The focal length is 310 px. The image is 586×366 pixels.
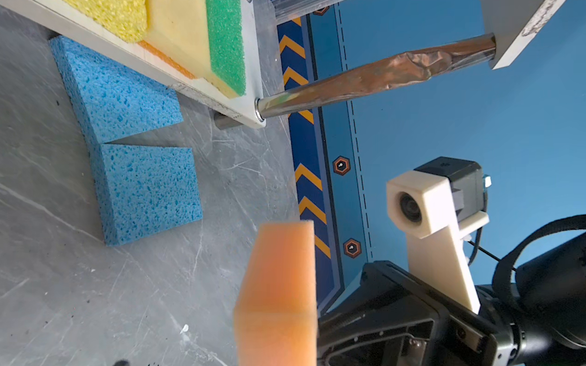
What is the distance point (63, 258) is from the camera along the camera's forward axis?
20.6 centimetres

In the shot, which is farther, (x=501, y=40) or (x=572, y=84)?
(x=572, y=84)

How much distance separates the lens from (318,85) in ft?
1.294

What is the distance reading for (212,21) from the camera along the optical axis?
0.948 ft

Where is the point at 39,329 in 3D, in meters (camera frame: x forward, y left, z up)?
(0.183, 0.165, -0.089)

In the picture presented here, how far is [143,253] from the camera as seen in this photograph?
277 mm

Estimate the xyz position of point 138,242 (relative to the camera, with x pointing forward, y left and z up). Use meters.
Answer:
(0.273, 0.143, -0.051)

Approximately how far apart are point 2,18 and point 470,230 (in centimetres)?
32.0

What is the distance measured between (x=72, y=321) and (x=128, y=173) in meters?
0.113

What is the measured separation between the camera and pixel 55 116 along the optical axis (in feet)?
0.711

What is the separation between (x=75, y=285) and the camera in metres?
0.211

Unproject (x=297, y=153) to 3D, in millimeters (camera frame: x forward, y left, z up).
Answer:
(830, -8, 72)

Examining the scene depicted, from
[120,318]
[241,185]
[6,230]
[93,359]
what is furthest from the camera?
[241,185]

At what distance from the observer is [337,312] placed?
0.654ft

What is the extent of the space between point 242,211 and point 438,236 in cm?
33.0

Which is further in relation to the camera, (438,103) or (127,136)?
(438,103)

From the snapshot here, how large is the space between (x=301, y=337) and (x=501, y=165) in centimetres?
76.2

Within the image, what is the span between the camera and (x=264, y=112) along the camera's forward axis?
0.419 m

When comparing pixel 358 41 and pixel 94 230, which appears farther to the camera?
pixel 358 41

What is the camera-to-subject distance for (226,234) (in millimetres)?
426

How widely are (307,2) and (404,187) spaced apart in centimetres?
77.6

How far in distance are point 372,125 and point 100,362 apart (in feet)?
2.347

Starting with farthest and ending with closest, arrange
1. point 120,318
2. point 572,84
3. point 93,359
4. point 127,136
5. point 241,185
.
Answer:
1. point 572,84
2. point 241,185
3. point 127,136
4. point 120,318
5. point 93,359
